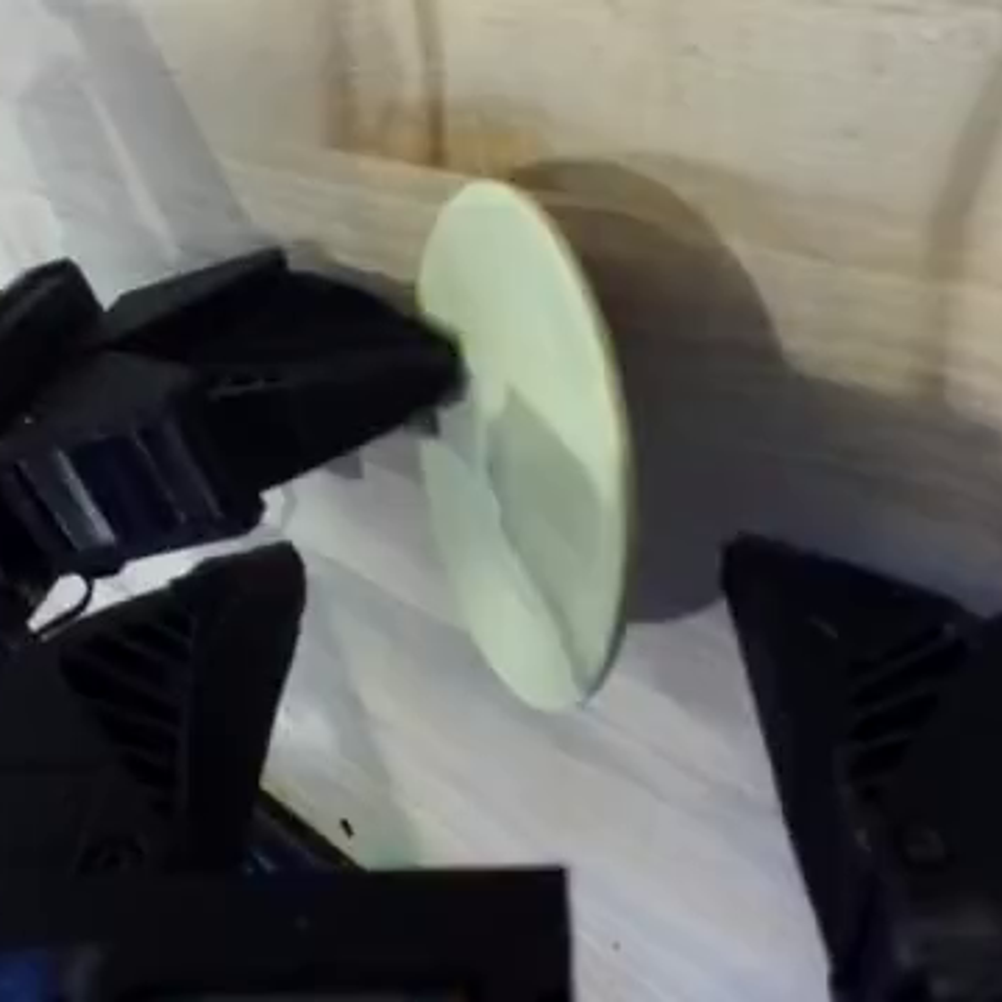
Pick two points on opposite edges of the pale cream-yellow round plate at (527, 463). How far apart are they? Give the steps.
Actual size ~ 11.1 cm
Edges: (522, 192), (531, 701)
Apparent size = sqrt((531 - 522)**2 + (701 - 192)**2) = 509 px
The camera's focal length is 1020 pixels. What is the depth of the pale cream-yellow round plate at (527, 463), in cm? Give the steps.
Depth = focal length * actual size / apparent size = 1020 * 11.1 / 509 = 22.2 cm
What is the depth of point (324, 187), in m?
0.275
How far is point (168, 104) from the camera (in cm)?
30.9
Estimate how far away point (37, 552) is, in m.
0.244
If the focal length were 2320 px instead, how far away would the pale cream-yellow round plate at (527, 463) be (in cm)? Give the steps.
Depth = focal length * actual size / apparent size = 2320 * 11.1 / 509 = 50.6 cm
